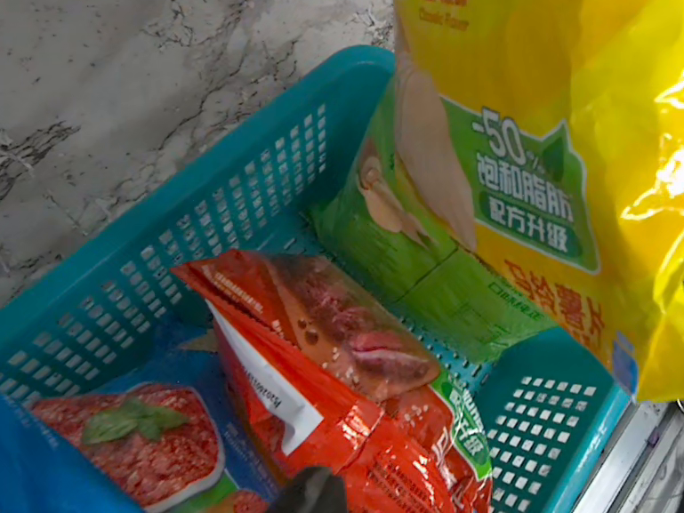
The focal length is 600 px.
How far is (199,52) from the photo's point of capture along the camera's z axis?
456 millimetres

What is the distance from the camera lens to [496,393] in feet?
1.439

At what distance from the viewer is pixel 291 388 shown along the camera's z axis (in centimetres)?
23.0

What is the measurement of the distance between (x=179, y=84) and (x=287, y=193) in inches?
4.28

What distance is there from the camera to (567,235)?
0.120m

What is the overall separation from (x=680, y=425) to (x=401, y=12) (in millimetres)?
453

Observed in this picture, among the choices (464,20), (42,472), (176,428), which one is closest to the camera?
(464,20)

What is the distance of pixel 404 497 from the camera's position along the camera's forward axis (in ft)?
0.773

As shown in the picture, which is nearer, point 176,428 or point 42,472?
point 42,472

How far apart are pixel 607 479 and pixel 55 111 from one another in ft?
1.477

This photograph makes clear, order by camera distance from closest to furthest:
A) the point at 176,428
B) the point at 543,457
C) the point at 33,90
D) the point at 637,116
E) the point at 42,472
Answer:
1. the point at 637,116
2. the point at 42,472
3. the point at 176,428
4. the point at 543,457
5. the point at 33,90

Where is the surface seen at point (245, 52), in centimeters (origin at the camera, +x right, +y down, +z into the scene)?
(-6.7, -14.2, 46.3)

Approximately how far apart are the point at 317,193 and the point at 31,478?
27.1cm

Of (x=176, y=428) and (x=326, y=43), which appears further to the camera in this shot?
(x=326, y=43)

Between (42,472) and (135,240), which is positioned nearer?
(42,472)

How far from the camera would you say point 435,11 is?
0.454 feet

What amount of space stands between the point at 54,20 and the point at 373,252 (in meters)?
0.266

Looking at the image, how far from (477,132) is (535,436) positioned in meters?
0.289

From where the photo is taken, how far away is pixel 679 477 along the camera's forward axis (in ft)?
1.502

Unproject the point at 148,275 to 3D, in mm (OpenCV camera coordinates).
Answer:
(-93, 6, 357)

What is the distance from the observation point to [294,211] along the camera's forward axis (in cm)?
44.2

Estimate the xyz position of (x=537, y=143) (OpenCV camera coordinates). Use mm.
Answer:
(40, -21, 116)

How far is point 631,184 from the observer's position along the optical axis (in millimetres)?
102
